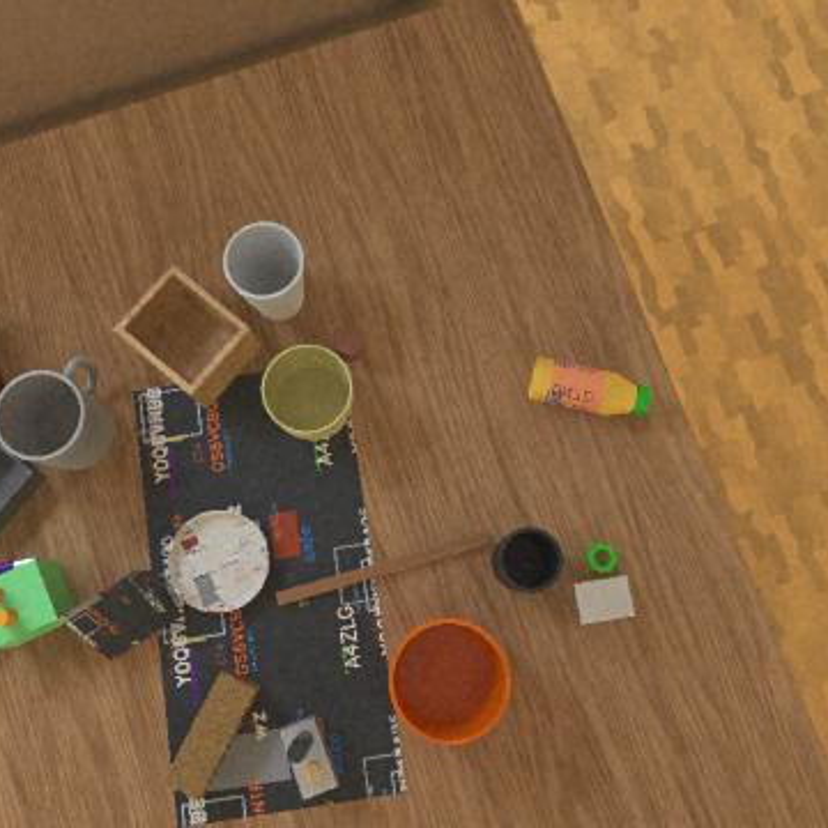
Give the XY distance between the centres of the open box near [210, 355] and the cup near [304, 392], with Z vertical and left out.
Approximately 133 millimeters
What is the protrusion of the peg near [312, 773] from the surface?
Approximately 8 millimeters
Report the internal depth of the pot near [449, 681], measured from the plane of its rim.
Approximately 69 millimeters
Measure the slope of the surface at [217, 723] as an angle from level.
Approximately 0°
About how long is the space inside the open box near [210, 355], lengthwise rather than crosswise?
Approximately 86 millimeters
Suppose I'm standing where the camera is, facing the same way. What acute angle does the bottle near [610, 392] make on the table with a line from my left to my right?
Approximately 12°
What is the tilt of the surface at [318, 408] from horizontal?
Approximately 0°
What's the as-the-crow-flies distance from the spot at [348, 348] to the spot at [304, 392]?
Approximately 65 millimeters
